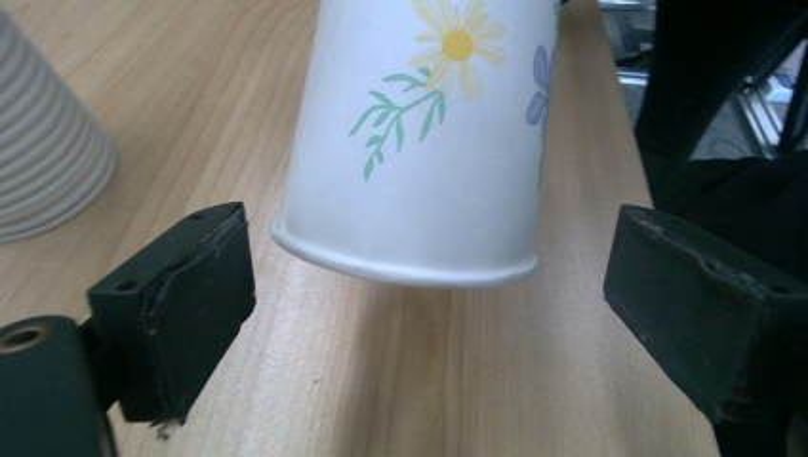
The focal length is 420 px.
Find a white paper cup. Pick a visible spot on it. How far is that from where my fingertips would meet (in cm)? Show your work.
Where the fingertips would meet: at (440, 236), depth ≈ 11.2 cm
White paper cup: at (425, 143), depth ≈ 8.3 cm
Forward = object depth - fingertip depth = 8.3 - 11.2 = -2.9 cm
Right of the fingertips ≈ -0.5 cm
Down from the fingertips ≈ -1.9 cm
Distance = sqrt(forward^2 + right^2 + down^2) = sqrt((-2.9)^2 + (-0.5)^2 + (-1.9)^2) = 3.5 cm
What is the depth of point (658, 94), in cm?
38.7
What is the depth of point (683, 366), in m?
0.073
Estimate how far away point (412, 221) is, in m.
0.084
